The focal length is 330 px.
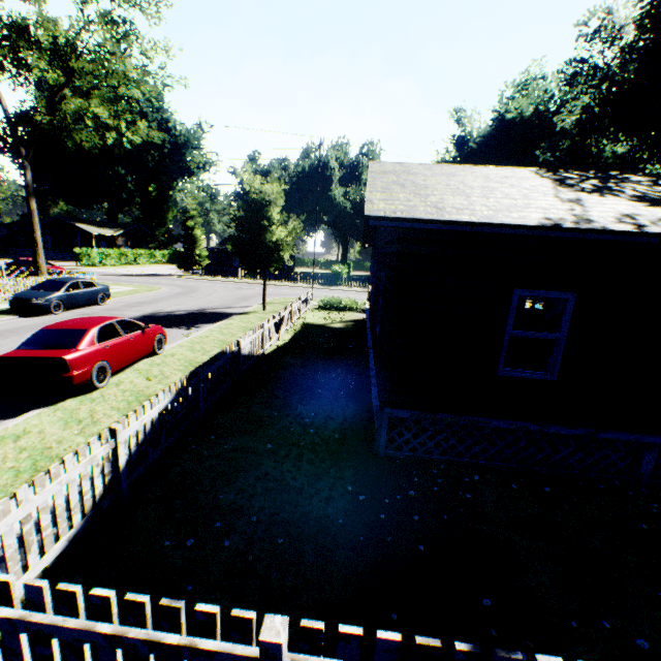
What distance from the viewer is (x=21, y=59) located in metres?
20.7

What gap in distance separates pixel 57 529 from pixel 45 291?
1685 cm

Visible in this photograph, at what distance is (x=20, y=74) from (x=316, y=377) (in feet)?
82.0

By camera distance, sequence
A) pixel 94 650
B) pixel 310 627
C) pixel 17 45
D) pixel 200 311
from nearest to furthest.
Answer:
pixel 310 627
pixel 94 650
pixel 200 311
pixel 17 45

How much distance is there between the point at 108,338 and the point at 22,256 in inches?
2538

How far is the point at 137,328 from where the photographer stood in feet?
34.0

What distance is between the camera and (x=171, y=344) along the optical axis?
1316 cm

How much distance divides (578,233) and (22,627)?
6667 millimetres

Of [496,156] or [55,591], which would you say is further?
[496,156]

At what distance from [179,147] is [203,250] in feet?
115

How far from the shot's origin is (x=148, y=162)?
57375mm

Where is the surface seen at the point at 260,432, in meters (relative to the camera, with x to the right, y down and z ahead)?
(-1.54, 2.24, 7.29)

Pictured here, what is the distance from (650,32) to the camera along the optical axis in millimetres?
18047

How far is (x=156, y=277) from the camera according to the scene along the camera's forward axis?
121 feet

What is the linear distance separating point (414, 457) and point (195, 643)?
524 cm

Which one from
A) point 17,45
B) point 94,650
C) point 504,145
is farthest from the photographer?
point 504,145

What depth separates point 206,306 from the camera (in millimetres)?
21672

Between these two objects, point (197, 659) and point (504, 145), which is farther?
point (504, 145)

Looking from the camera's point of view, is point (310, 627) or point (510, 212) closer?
point (310, 627)

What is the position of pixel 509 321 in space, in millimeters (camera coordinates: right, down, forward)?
(3181, -156, 5867)

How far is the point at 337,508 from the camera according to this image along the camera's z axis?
17.3 ft

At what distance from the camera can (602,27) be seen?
2556 centimetres

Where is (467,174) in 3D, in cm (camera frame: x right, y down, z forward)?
(350, -400, 845)
